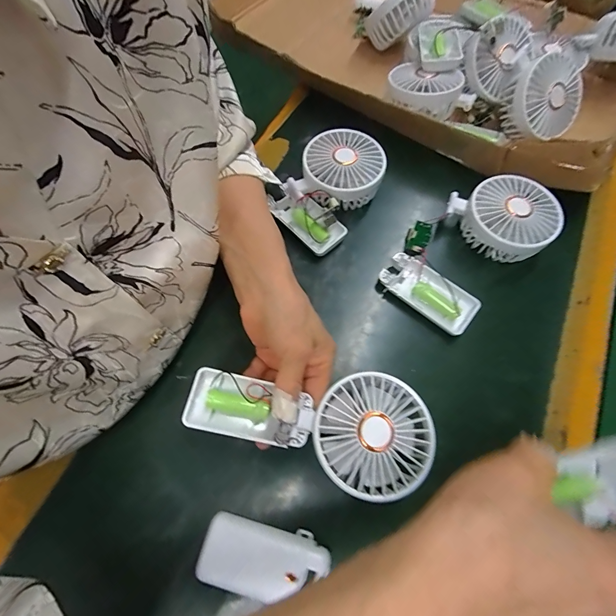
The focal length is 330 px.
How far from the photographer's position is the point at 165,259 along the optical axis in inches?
9.35

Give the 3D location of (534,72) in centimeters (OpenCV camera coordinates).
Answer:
(24.5, -25.4, 35.8)

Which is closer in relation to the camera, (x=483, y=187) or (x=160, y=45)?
(x=160, y=45)

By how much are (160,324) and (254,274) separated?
3.27 inches

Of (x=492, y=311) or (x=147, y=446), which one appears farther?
(x=492, y=311)

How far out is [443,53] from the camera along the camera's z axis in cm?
39.2

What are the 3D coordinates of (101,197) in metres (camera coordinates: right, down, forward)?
(-0.116, -0.062, 0.185)

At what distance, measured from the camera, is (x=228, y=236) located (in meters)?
0.29

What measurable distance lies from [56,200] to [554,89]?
484 millimetres

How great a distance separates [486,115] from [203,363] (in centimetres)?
45.0

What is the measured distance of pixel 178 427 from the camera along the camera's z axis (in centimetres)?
29.0

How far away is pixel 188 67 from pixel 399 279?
246mm

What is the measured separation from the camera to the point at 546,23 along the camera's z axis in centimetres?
43.0

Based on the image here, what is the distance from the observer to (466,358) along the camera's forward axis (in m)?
0.32

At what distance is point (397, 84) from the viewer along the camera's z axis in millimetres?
390

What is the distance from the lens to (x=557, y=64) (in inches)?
14.43

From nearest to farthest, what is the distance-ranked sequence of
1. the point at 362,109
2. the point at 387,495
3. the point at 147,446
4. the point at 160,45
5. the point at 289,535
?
the point at 160,45, the point at 387,495, the point at 289,535, the point at 147,446, the point at 362,109

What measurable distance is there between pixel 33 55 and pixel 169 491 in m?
0.29

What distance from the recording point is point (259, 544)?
0.25m

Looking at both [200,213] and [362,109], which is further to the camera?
[362,109]

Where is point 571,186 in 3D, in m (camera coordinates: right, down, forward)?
(0.281, -0.130, 0.353)

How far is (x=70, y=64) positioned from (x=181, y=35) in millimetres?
60

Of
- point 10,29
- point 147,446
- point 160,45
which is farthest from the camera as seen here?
point 147,446
